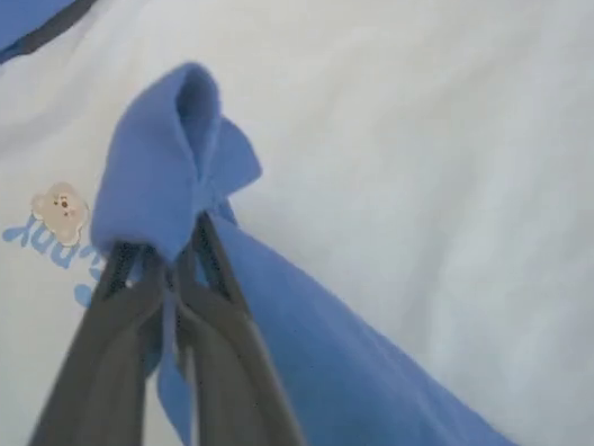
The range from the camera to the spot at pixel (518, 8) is twenty-three centimetres.
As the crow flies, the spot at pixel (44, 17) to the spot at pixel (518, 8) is nineteen centimetres.
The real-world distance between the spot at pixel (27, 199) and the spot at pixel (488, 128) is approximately seventeen centimetres.
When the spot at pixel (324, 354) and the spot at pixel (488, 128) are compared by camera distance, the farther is the spot at pixel (488, 128).
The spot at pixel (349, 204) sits twenty-one centimetres from the camera.
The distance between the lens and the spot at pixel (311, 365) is seventeen centimetres.
